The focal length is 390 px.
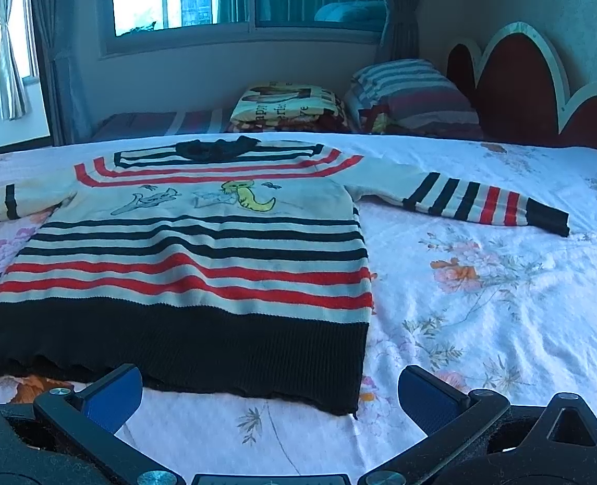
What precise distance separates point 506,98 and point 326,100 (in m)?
0.825

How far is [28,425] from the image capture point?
0.219 feet

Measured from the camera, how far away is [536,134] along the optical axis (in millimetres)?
1321

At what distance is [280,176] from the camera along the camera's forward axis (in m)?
0.574

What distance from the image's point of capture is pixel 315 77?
6.559ft

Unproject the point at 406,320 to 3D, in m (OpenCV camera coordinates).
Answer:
(0.098, 0.069, 0.334)

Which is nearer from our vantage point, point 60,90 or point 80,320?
point 80,320

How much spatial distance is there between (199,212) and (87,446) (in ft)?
1.437

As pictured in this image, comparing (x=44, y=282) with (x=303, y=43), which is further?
(x=303, y=43)

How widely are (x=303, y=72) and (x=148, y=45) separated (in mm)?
862

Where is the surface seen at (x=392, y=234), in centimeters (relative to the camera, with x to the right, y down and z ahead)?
(11.2, -1.0, 45.5)

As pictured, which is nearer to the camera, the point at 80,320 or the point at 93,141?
the point at 80,320

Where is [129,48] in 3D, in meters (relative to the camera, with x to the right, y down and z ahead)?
(-0.902, -1.094, 1.809)

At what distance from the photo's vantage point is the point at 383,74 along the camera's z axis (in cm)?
172.2

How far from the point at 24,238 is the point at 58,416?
491 mm

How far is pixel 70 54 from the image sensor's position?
1.674 meters

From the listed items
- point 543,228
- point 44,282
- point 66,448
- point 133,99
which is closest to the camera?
point 66,448

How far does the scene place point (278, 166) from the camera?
60.4cm

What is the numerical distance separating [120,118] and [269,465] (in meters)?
2.074

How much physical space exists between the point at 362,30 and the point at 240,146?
5.499ft

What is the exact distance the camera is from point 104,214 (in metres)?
0.472

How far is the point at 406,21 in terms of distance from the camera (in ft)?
6.032

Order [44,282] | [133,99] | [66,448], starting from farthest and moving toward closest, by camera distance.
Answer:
[133,99], [44,282], [66,448]
